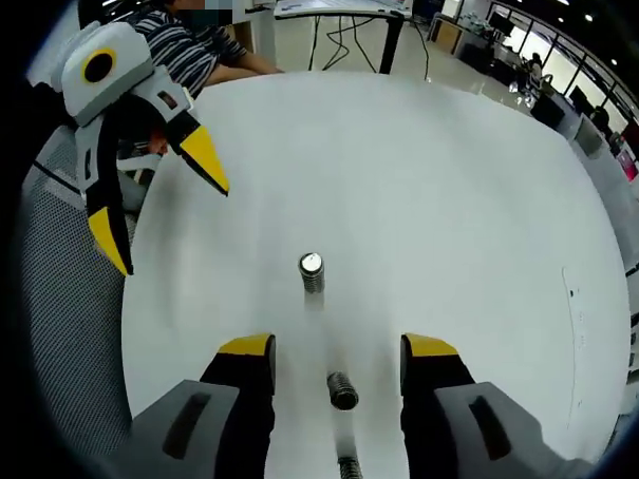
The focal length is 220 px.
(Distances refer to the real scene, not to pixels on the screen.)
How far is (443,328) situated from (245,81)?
501 mm

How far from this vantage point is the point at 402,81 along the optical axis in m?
0.348

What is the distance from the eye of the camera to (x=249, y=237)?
0.659 ft

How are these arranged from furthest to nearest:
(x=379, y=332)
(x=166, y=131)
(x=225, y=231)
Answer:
(x=225, y=231)
(x=379, y=332)
(x=166, y=131)

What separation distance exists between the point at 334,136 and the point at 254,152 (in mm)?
102

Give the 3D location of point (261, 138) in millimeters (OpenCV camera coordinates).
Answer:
(-76, -130, 263)

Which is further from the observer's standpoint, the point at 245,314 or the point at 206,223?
the point at 206,223

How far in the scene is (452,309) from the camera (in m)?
0.169

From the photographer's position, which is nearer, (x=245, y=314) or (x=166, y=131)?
(x=166, y=131)

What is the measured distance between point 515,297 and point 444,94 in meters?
0.408

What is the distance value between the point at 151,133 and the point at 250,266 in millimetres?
152

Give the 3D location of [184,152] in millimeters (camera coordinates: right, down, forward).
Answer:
(-91, -58, 121)

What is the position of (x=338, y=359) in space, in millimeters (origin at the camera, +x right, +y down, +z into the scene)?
(14, 92, 155)

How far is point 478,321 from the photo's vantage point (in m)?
0.162

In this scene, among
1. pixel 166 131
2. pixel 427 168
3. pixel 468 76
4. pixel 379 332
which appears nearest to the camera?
pixel 166 131

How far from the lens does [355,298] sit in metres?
0.177

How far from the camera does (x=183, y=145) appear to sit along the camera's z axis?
11.9 centimetres

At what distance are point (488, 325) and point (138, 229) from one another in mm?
397

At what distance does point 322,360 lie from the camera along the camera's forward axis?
6.07 inches

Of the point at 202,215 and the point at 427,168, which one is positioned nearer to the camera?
the point at 202,215

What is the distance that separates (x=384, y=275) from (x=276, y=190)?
0.136 metres

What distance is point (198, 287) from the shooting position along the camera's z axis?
0.587 feet

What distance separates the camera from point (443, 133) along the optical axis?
0.912 ft
